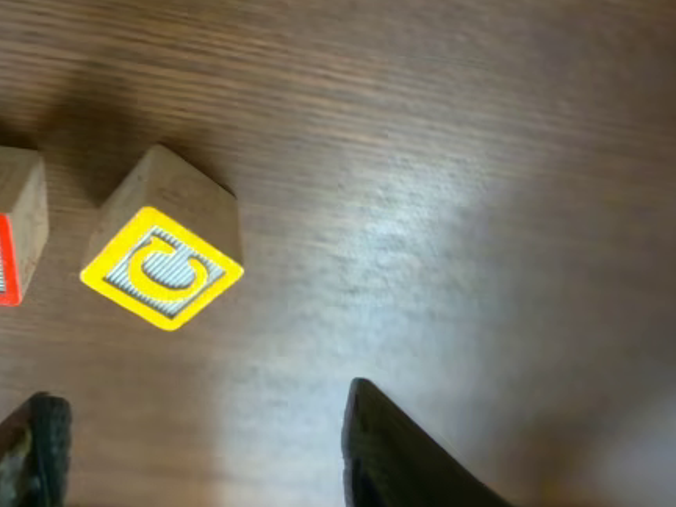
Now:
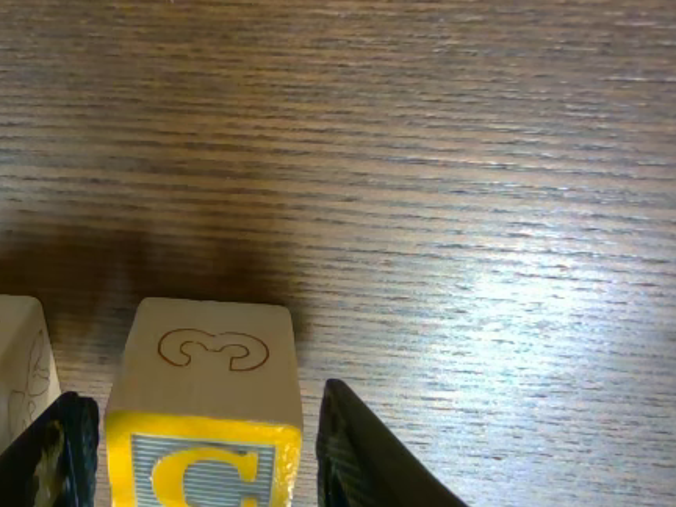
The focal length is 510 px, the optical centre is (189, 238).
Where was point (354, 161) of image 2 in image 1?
[282, 72]
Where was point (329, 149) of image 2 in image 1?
[267, 61]
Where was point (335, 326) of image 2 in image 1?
[257, 190]
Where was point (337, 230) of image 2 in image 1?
[265, 120]
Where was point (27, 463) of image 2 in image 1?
on the gripper
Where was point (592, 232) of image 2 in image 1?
[425, 137]
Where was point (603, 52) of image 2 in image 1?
[443, 18]
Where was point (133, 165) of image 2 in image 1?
[128, 56]
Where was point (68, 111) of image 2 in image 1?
[83, 9]
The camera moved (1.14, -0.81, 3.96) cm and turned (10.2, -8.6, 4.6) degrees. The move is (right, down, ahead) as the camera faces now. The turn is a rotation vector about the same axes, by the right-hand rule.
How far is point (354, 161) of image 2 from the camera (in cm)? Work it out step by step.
Same point in image 1: (282, 72)
Lens distortion: small
With the camera's turn undone = (282, 72) rotated by (-10.2, 8.6, -4.6) degrees = (348, 154)
Shift in y = 154 - 161 = -7 px, too small to triangulate
Depth by eye: about 8.5 cm
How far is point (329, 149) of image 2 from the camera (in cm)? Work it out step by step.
Same point in image 1: (267, 61)
Lens distortion: small
With the camera's turn undone = (267, 61) rotated by (-10.2, 8.6, -4.6) degrees = (331, 145)
Shift in y = 145 - 149 = -4 px, too small to triangulate
Depth by eye: about 8.4 cm
